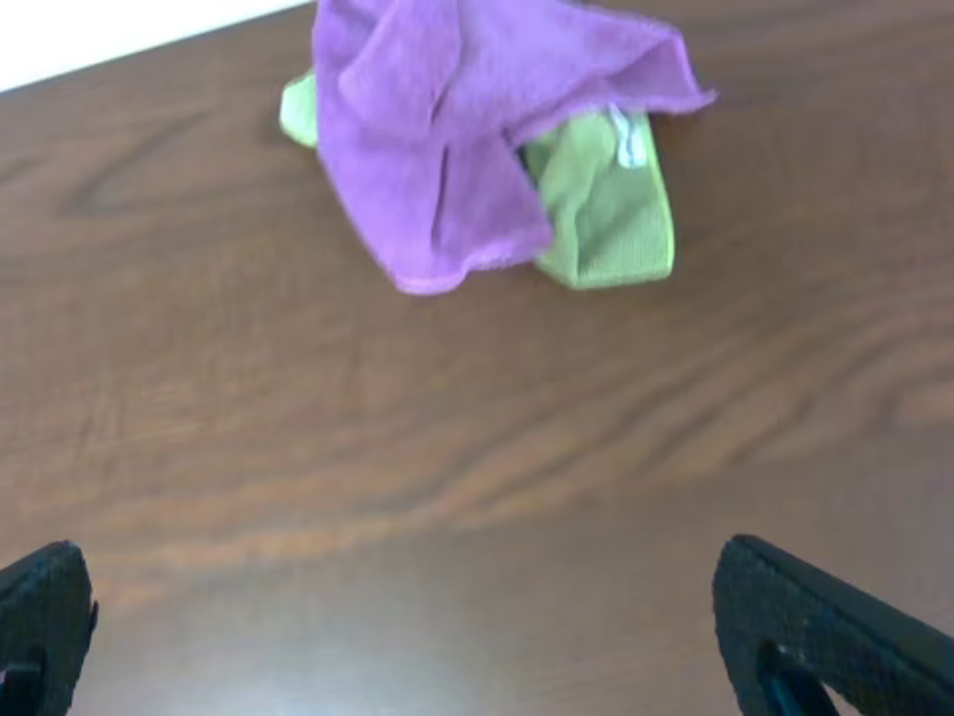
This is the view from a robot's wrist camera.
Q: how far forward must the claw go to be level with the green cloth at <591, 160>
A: 26.8 cm
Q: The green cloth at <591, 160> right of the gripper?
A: yes
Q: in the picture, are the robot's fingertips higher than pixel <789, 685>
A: yes
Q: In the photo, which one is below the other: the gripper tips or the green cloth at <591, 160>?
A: the gripper tips
